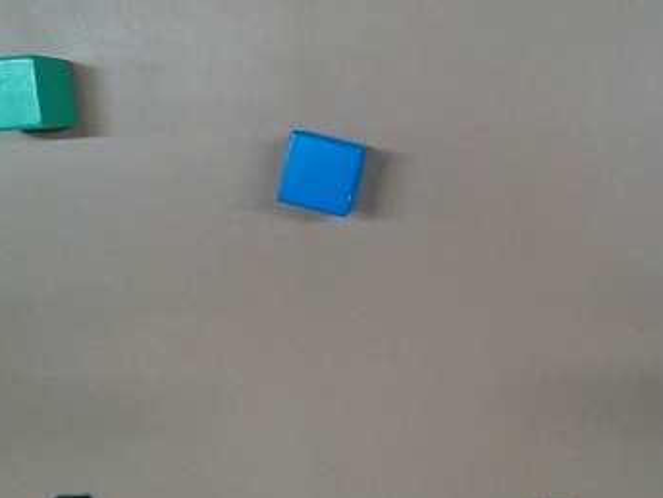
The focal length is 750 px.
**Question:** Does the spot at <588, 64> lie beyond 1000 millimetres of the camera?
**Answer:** No.

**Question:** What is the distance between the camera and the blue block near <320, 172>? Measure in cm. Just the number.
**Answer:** 50.7

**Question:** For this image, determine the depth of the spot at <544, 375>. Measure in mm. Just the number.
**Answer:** 551

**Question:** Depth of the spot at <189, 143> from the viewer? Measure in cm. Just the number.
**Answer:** 56.3

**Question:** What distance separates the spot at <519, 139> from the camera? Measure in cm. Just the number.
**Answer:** 52.7

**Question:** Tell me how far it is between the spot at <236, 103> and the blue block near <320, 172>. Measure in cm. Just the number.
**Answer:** 9.6

